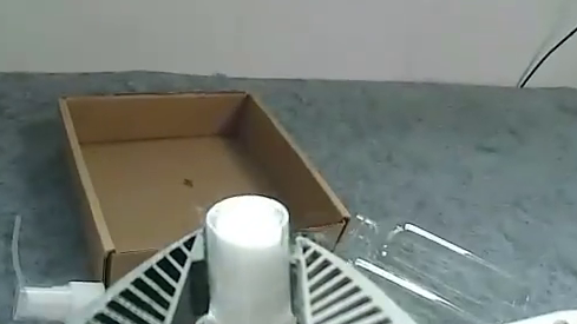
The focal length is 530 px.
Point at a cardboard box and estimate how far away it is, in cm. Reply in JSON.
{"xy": [156, 158], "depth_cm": 46.6}
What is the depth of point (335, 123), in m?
0.561
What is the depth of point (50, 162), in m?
0.442
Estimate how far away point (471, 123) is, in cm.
61.6
